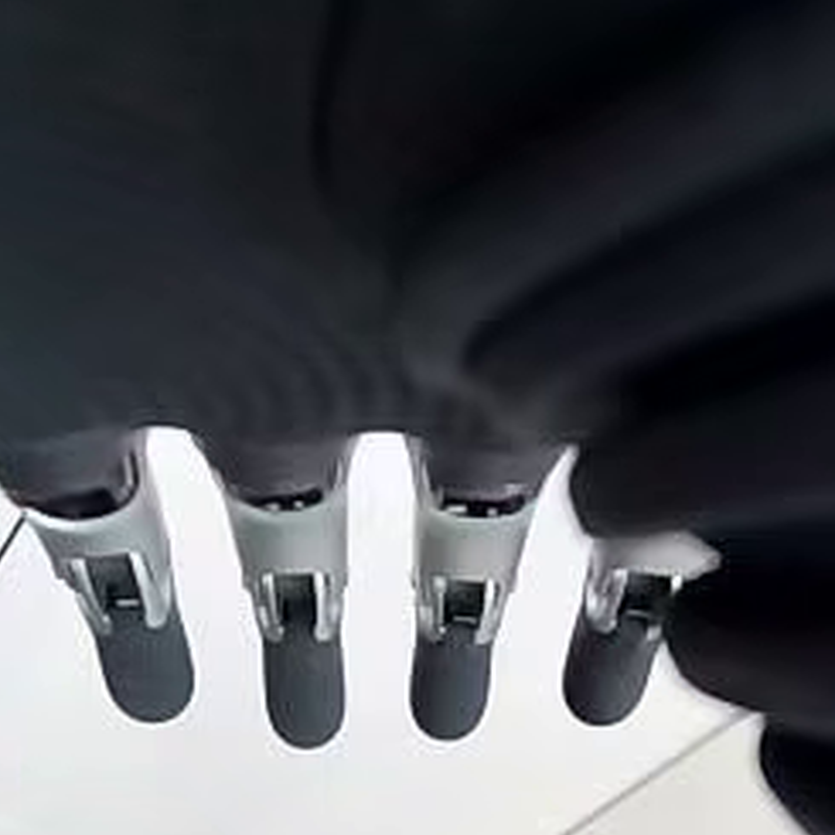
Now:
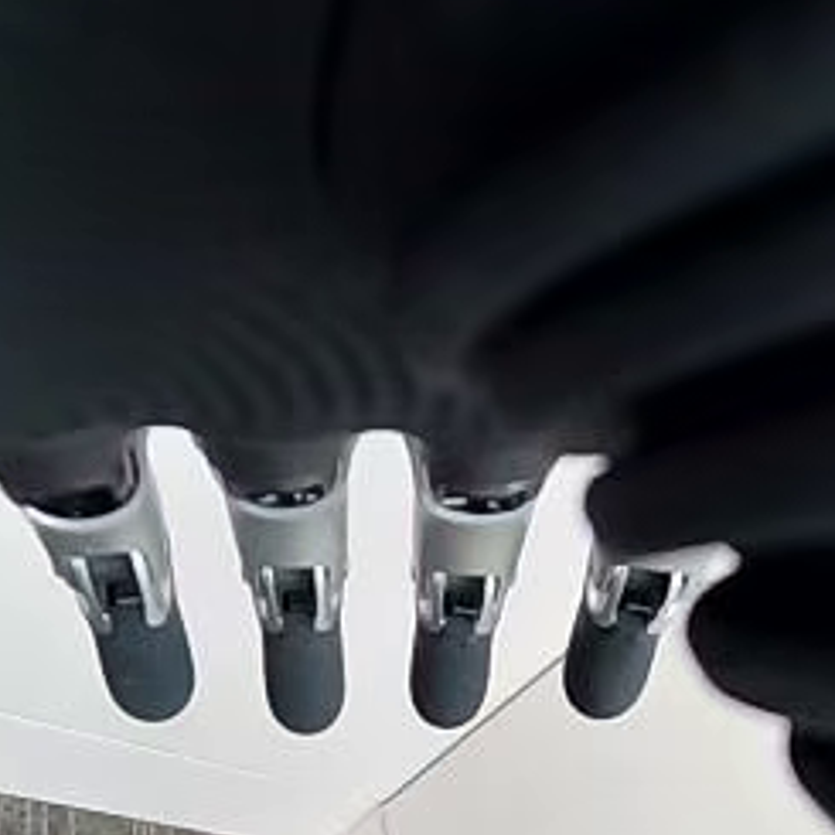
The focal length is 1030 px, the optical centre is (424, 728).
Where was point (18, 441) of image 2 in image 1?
on the gripper
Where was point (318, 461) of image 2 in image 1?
on the gripper
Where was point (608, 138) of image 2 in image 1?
on the gripper
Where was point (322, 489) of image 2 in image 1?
on the gripper
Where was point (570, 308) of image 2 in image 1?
on the gripper
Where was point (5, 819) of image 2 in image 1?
out of view
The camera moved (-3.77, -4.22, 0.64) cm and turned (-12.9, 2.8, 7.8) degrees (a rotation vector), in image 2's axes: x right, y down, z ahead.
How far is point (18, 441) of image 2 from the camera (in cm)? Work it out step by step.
Match in image 1: it moves with the camera, so can't triangulate
Estimated depth ≈ 9.1 cm
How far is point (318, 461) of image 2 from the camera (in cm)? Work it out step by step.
Match in image 1: it moves with the camera, so can't triangulate
Estimated depth ≈ 10.9 cm
